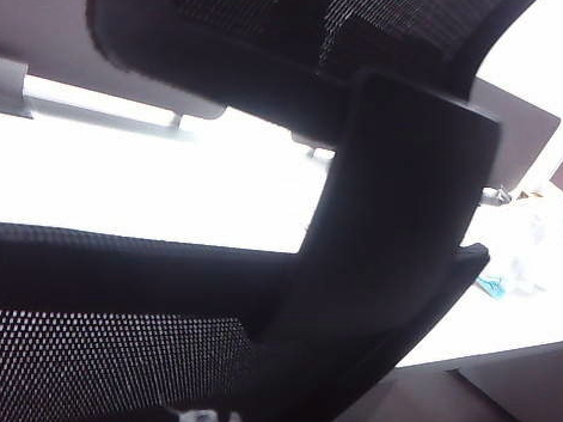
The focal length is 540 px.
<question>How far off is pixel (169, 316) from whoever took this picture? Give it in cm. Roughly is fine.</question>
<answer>Roughly 27 centimeters.</answer>
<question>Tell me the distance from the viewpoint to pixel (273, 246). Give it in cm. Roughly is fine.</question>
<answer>Roughly 86 centimeters.</answer>
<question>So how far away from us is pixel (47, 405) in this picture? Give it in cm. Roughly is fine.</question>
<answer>Roughly 29 centimeters.</answer>
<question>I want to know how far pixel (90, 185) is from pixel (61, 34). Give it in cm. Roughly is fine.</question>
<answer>Roughly 38 centimeters.</answer>
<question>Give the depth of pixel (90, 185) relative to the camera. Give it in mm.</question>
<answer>Roughly 765 millimeters.</answer>
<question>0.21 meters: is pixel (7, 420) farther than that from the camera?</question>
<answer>Yes.</answer>
